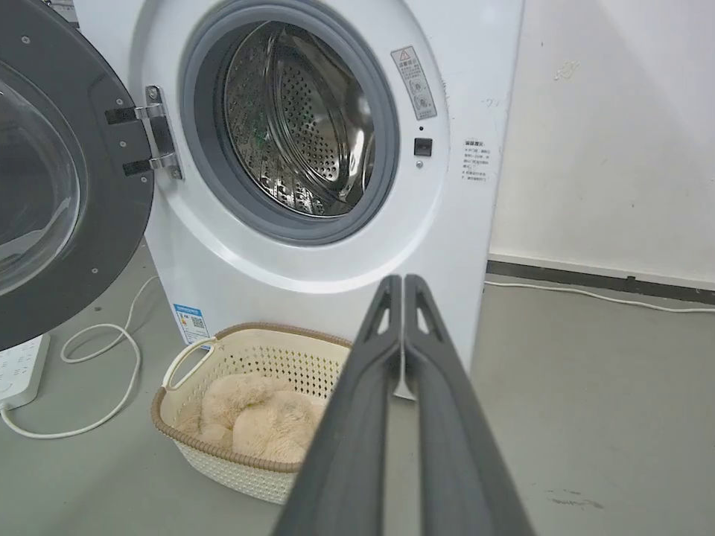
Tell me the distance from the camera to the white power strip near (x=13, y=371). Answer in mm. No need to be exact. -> 808
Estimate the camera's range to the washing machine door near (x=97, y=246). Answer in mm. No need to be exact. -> 567
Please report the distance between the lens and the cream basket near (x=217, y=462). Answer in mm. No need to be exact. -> 517
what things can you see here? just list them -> washing machine, basket, fluffy cloth, power strip, white cord, gripper
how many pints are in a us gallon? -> 8 pints
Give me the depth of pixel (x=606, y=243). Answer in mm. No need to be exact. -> 904
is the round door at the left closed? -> no, it's swung wide open.
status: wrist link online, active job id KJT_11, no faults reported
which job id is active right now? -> KJT_11
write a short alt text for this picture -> a gripper reaches toward an open white front-loading washer with a basket of fluffy fabric on the floor beside it.
